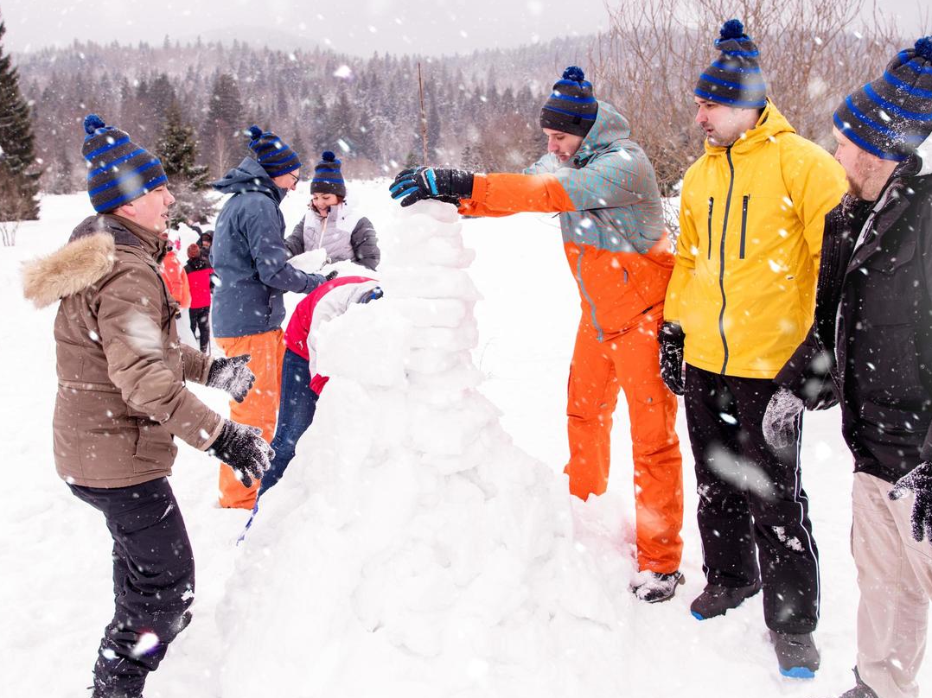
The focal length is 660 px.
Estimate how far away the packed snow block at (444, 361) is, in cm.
267.8
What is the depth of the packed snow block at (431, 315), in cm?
269.5
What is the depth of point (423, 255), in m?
2.783
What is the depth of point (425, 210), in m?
2.766
